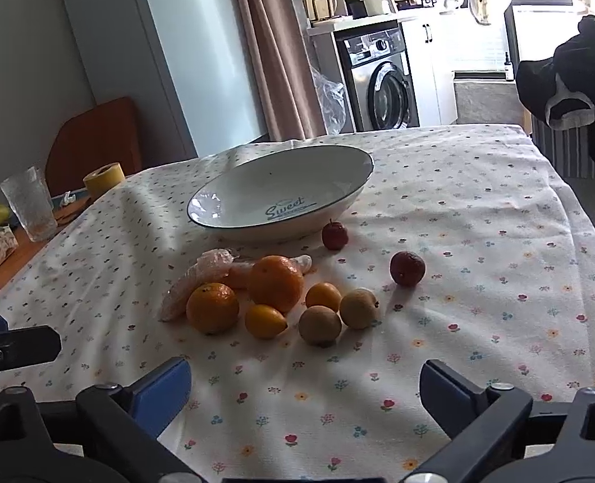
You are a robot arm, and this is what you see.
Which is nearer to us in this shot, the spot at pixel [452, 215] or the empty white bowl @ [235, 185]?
spot at pixel [452, 215]
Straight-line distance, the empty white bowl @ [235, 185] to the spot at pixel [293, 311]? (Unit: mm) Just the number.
245
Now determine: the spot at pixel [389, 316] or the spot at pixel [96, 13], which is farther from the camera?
spot at pixel [96, 13]
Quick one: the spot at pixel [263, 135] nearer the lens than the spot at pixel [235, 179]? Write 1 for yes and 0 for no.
0
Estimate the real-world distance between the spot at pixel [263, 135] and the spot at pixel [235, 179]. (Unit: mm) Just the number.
987
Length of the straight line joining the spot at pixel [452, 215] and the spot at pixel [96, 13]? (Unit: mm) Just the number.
1382
